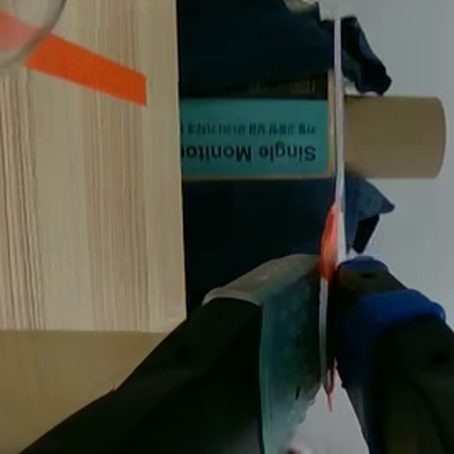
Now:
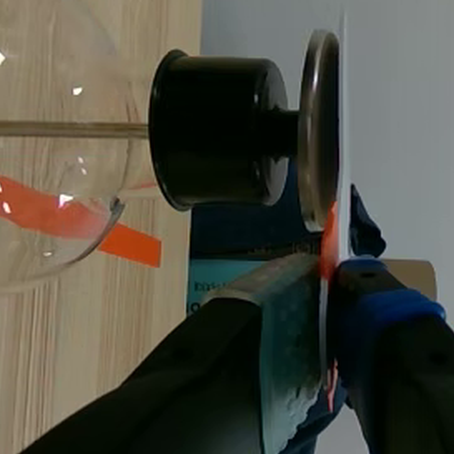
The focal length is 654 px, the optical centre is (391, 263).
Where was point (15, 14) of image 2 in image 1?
out of view
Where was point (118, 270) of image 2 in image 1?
[98, 103]
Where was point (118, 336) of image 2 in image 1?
[106, 176]
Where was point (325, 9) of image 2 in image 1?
out of view
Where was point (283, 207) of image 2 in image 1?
[277, 37]
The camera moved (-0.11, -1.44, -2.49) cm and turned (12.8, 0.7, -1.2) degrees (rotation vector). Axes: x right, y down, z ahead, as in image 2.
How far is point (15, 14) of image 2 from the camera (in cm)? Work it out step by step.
In image 1: out of view, so can't triangulate
Estimated depth: about 28.4 cm
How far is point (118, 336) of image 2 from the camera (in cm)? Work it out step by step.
In image 1: (106, 176)
Lens distortion: small
With the camera's turn undone = (106, 176) rotated by (-12.8, -0.7, 1.2) degrees = (98, 317)
Shift in x = 98 - 118 = -20 px
Pixels from centre = 98 - 391 = -293 px
Depth = (focal length * move right - pixels from centre * move ahead) / shift = (654 * (-0.11) - (-293) * (-2.49)) / (-20) = (-71.94 - 729.57) / (-20) = -801.51 / (-20) = 40.1 cm
